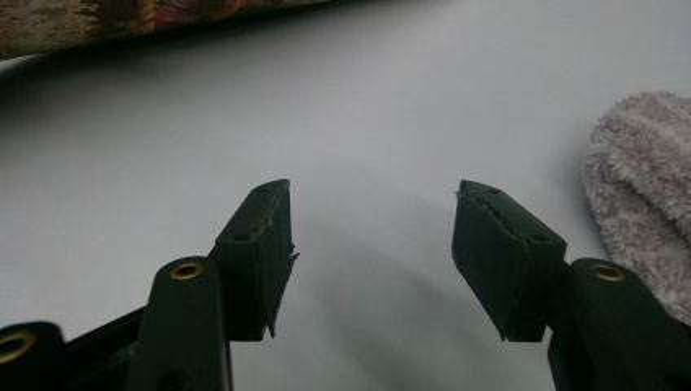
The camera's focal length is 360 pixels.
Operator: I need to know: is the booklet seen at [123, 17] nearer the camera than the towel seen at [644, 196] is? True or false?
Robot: false
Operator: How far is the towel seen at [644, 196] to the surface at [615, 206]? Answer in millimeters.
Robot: 9 millimeters
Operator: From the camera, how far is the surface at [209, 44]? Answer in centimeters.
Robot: 22.2 centimeters
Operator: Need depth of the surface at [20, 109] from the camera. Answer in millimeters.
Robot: 195 millimeters
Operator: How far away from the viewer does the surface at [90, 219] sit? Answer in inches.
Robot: 5.7 inches
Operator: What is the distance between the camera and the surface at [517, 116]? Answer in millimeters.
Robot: 163 millimeters
